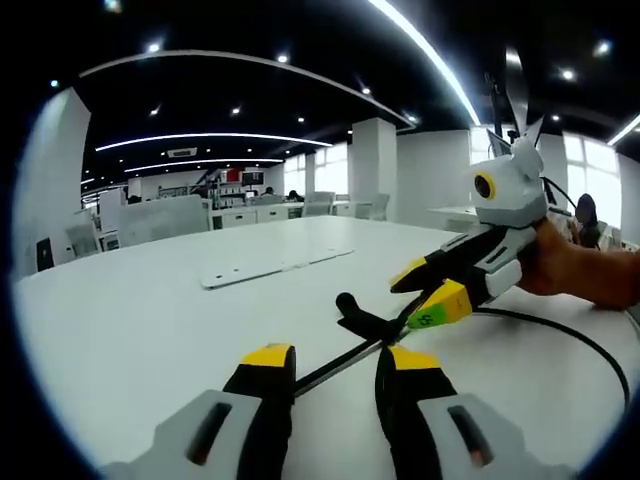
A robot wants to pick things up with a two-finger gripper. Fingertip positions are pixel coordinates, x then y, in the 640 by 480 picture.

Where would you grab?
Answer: [[335, 315], [363, 305]]

